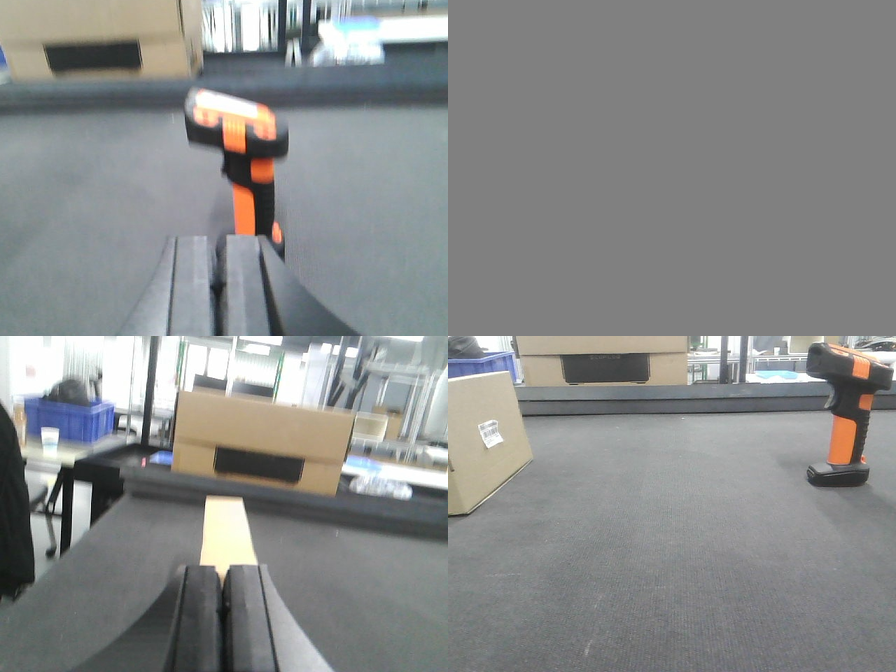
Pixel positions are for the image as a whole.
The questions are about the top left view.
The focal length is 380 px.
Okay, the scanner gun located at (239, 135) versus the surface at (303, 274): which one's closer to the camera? That's the scanner gun located at (239, 135).
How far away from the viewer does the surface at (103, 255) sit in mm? Estimated at 461 mm.
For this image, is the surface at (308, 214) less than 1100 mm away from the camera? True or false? True
